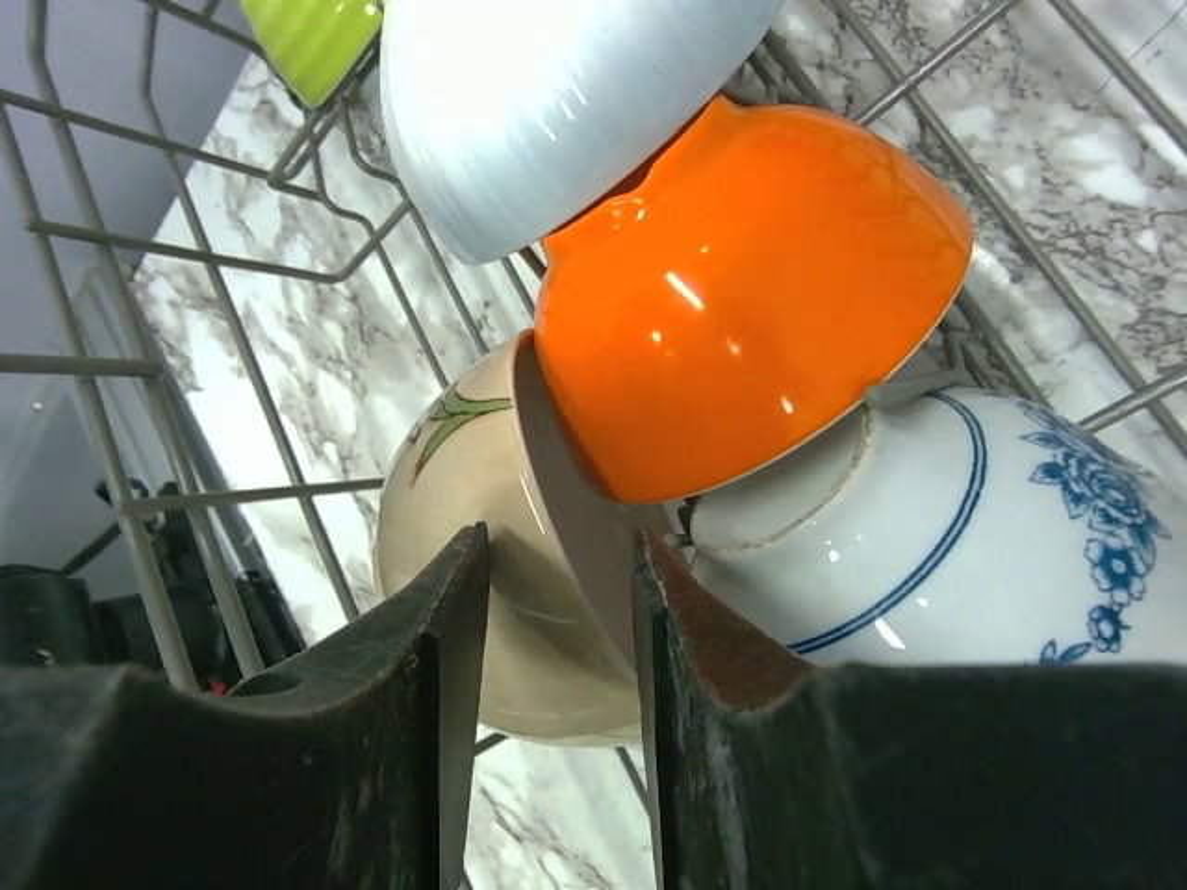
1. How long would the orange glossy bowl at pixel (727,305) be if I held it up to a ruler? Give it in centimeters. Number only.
9.8
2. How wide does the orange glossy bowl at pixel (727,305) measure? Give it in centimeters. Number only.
6.5
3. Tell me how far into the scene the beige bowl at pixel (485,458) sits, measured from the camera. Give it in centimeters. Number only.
15.8
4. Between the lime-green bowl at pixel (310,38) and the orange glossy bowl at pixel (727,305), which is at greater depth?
lime-green bowl
